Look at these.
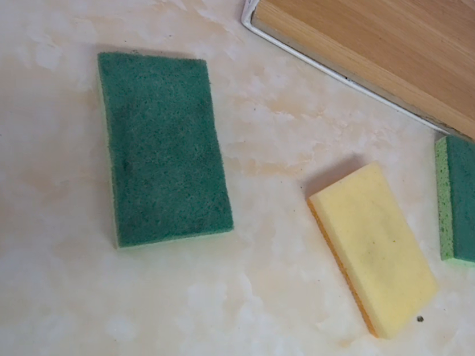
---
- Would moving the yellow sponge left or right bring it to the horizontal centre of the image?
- left
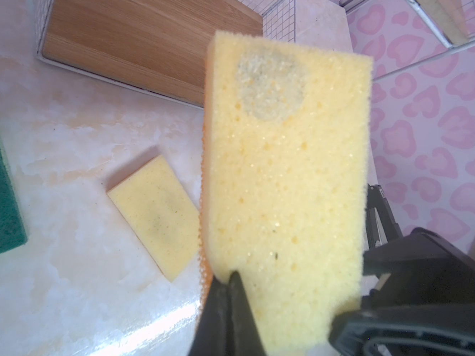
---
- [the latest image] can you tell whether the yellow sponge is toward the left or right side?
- left
